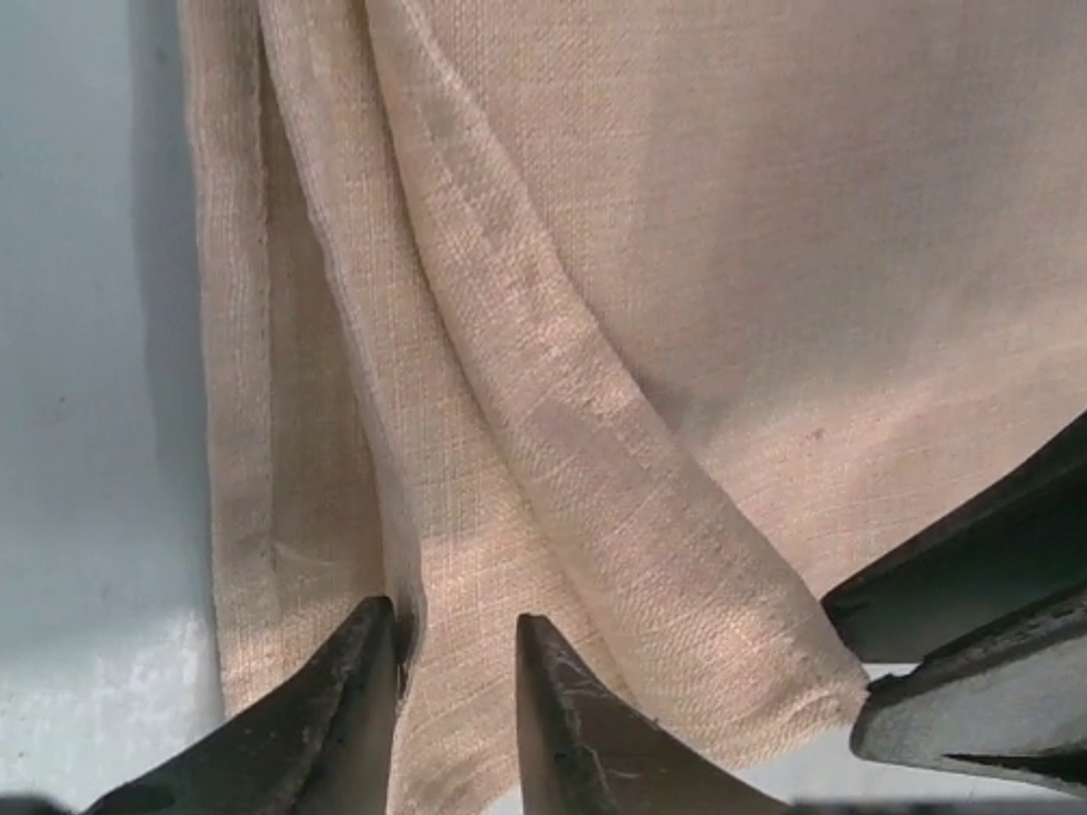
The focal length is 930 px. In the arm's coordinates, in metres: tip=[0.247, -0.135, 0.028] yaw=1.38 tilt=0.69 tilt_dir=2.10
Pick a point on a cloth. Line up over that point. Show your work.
Cloth: pixel (681, 271)
Going straight down, the gripper lands at: (406, 594)
Offset right in the image ~ 0.061 m
Offset up in the image ~ 0.049 m
Image right, in the arm's axes = (cos(yaw), sin(yaw)) = (cos(1.38), sin(1.38)) = (0.190, 0.982)
Image up, in the arm's axes = (-sin(yaw), cos(yaw)) = (-0.982, 0.190)
Move = offset right * image right + offset up * image up = 0.061 * (0.190, 0.982) + 0.049 * (-0.982, 0.190) = (-0.037, 0.069) m
New position = tip + move = (0.247, -0.135) + (-0.037, 0.069) = (0.210, -0.066) m
Distance to move = sqrt((-0.037)**2 + 0.069**2) = 0.078 m
Already lined up (within 0.02 m)? 0.078 >= 0.02, so no
